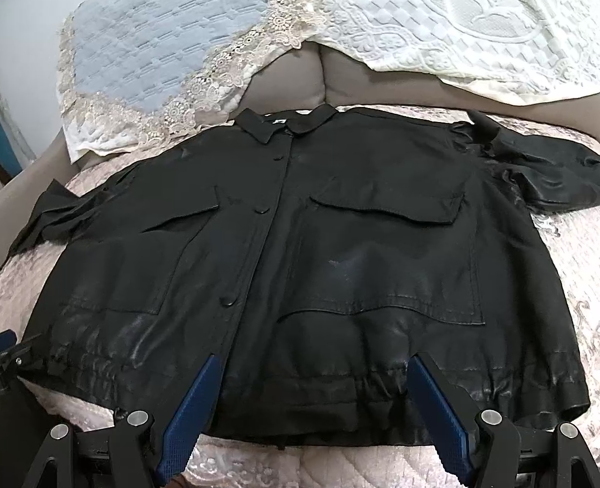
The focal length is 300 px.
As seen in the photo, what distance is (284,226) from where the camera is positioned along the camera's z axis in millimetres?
304

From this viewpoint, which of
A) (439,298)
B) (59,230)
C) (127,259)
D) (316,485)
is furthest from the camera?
(59,230)

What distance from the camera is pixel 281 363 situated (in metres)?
0.18

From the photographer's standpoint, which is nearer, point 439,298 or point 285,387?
point 285,387

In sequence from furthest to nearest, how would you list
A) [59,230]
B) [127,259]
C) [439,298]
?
[59,230]
[127,259]
[439,298]

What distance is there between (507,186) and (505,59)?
399 millimetres

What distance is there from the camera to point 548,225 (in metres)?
0.24

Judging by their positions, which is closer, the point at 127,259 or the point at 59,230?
the point at 127,259

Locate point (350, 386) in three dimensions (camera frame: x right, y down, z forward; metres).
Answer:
(0.028, 0.081, 0.155)

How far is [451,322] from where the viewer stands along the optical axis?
17.5cm

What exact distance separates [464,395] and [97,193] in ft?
1.86

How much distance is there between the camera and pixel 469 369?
149 mm

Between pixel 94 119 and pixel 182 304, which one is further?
pixel 94 119

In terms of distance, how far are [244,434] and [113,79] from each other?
0.79 meters

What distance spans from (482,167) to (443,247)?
0.509 ft

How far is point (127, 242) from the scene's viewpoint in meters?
0.30

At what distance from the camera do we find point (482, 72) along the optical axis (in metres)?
0.43

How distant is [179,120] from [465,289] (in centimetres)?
62.4

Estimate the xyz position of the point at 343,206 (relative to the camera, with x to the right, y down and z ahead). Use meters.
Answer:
(0.044, -0.038, 0.303)

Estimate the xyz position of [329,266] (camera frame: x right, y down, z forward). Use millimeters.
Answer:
(22, 16, 220)

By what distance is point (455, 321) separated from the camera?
0.575 ft

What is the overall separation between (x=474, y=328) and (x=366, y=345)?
7.7cm

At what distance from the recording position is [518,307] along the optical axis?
168 mm
